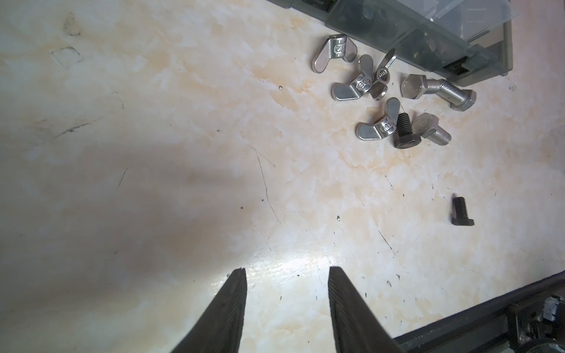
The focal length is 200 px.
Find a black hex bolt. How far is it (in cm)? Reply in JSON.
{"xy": [462, 219], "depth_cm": 23.8}
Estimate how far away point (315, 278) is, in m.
0.175
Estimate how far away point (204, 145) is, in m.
0.149
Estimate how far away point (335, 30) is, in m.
0.199
